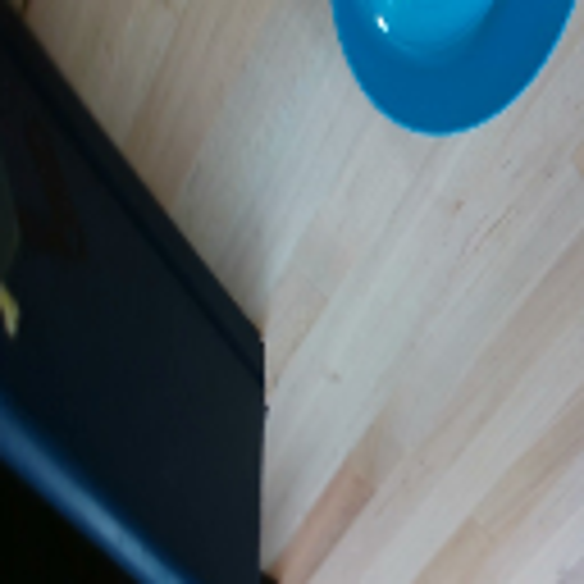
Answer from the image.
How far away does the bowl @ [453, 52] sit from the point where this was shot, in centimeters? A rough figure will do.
36 cm
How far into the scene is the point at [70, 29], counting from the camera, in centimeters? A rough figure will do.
36 cm
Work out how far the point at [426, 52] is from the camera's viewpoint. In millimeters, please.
363 mm
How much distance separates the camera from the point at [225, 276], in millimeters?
410 mm
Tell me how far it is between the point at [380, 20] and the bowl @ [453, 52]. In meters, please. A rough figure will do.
0.05 m
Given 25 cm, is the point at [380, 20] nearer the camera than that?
no
